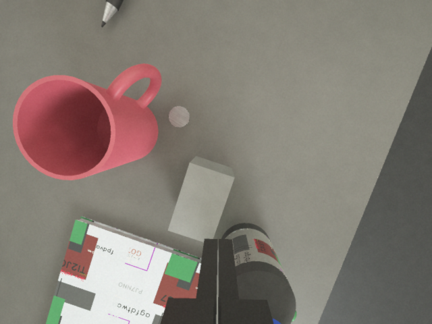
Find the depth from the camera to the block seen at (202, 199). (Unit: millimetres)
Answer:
202 millimetres.
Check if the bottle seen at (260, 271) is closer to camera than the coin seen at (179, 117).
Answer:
Yes.
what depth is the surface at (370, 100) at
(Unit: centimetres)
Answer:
23.7 centimetres.
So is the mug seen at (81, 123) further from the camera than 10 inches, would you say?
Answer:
No.
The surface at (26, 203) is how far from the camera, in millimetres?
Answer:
262 millimetres.
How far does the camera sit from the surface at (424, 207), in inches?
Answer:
34.1 inches.
